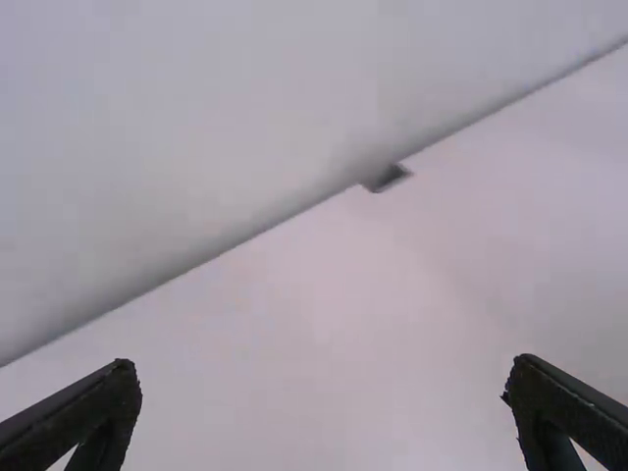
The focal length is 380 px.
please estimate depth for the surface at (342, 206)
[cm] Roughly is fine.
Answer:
about 47cm
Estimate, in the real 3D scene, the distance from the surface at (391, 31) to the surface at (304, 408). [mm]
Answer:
about 375mm
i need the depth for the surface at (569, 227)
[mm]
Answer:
about 426mm
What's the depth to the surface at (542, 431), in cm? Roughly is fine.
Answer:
about 8cm
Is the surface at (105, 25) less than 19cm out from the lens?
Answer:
no
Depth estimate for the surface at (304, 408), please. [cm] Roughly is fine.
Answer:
about 31cm
